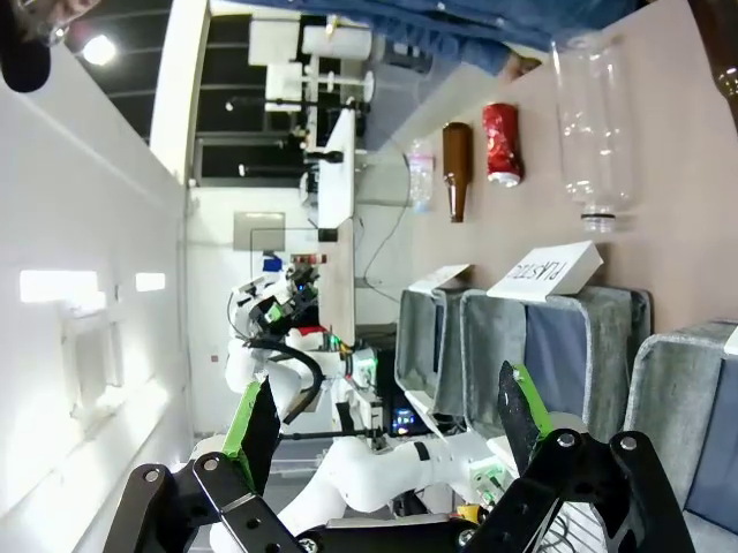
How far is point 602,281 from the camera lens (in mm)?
456

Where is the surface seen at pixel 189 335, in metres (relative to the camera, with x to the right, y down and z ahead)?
(-2.595, 0.729, 5.669)

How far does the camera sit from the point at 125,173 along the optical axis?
3.317 metres

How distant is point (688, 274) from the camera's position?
32.8cm

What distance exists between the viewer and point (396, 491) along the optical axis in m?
0.837

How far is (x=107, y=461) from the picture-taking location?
2.628m

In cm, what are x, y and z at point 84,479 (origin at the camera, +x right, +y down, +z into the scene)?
(-197.1, 134.8, 220.8)

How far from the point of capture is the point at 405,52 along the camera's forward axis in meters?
3.152

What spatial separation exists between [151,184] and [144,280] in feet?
3.560

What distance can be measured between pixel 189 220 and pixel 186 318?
143.2 centimetres

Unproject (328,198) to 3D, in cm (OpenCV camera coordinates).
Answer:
(-22.7, -47.6, 226.6)

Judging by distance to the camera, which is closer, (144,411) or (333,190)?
(333,190)

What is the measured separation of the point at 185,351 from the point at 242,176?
2.687m

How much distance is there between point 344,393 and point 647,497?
89.53 inches

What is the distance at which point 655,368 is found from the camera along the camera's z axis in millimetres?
296

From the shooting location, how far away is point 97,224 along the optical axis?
278.3 centimetres

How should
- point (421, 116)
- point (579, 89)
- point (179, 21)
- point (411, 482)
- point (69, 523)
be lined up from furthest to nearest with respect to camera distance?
point (179, 21), point (421, 116), point (69, 523), point (411, 482), point (579, 89)

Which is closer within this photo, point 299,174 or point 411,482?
point 411,482

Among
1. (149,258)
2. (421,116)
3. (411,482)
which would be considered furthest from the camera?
(149,258)

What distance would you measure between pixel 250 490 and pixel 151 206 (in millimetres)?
4808

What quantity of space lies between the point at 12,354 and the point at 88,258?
1174 millimetres

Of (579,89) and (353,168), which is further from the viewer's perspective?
(353,168)

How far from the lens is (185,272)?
5.676 m
